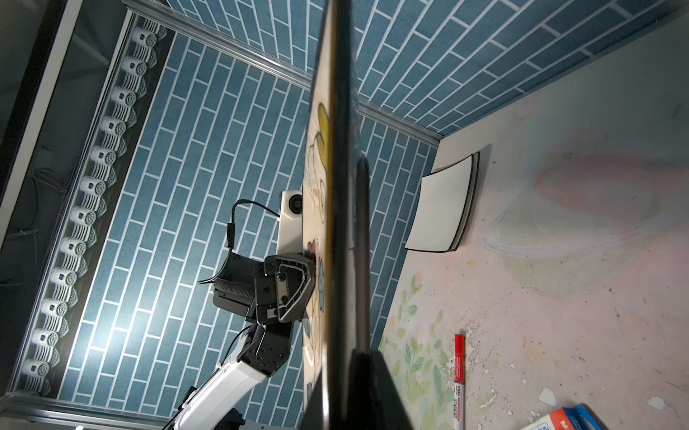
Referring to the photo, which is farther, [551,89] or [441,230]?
[441,230]

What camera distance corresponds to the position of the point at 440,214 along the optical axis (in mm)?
601

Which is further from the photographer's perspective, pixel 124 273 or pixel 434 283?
pixel 124 273

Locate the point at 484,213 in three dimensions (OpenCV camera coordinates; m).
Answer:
(0.276, -0.023, 0.497)

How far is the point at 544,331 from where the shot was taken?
0.328 m

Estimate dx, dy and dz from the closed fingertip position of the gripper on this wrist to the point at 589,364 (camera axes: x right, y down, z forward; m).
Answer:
(0.273, 0.097, 0.180)

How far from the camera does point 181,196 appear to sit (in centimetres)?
68.8

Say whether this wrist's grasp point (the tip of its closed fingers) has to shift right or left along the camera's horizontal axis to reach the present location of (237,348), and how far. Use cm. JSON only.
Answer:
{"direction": "left", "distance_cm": 16.0}

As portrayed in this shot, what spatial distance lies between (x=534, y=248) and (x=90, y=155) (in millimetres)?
1030

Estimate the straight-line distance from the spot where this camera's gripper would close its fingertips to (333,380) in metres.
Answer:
0.034

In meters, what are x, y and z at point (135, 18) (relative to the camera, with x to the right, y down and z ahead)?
(-0.577, -0.520, 0.653)

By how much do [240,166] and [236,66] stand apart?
0.272 meters

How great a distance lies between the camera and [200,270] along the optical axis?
0.705 metres

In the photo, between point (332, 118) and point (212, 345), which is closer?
point (332, 118)

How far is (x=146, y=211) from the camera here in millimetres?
672

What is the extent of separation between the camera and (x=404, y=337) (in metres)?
0.650

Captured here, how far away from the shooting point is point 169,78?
26.50 inches

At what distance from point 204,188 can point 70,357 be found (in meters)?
0.547

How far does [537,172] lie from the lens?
0.410 metres

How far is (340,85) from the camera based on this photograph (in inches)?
2.58

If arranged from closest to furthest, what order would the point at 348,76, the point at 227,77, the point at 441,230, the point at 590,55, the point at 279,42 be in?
the point at 348,76 → the point at 590,55 → the point at 441,230 → the point at 279,42 → the point at 227,77

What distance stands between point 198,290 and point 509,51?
0.910 metres

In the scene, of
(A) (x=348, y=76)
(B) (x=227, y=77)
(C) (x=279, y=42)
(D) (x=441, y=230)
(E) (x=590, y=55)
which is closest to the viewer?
(A) (x=348, y=76)

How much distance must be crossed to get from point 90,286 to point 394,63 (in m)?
0.954

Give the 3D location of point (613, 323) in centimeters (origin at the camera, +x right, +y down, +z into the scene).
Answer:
(28.8, 10.0, 26.4)

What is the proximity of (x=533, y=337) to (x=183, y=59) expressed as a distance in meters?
0.989

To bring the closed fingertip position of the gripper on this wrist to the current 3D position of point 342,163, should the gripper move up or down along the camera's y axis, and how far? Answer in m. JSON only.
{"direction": "up", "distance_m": 0.066}
